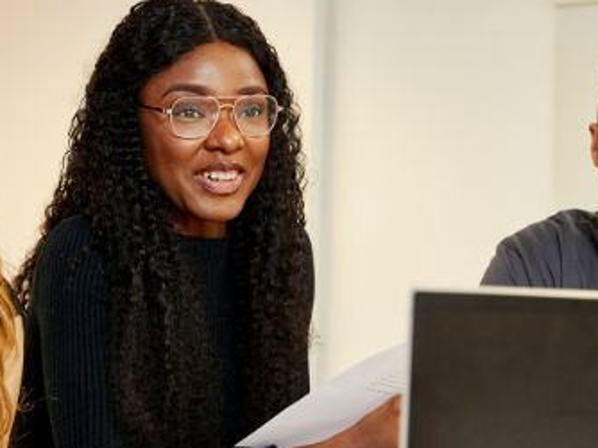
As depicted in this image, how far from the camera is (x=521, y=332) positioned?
1.11m

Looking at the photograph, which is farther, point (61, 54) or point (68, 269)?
point (61, 54)

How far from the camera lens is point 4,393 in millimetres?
2006

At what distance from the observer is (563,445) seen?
1134 mm

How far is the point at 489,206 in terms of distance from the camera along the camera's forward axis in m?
5.27

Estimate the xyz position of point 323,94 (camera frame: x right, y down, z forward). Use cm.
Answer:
(9, -51, 559)

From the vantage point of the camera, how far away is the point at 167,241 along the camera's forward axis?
2.17 meters

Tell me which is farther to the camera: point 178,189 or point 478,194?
point 478,194

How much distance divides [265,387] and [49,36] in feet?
14.0

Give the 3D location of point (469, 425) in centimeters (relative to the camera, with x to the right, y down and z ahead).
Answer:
(13, 15, 111)

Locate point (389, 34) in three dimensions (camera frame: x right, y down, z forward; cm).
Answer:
(35, -73, 554)

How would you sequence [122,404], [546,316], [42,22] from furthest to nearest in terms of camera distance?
[42,22] > [122,404] > [546,316]

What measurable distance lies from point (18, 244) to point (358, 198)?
5.33 ft

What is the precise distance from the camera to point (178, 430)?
2.11 m

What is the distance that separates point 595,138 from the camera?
2.68 metres

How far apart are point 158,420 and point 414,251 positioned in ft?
11.2

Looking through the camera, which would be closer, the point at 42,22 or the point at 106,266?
the point at 106,266

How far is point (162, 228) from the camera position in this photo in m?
2.18

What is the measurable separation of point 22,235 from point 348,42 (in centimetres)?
170

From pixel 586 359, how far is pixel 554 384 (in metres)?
0.03

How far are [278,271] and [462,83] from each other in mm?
3196

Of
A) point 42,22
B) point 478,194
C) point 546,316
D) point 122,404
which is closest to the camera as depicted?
point 546,316

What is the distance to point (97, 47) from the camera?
6076 millimetres
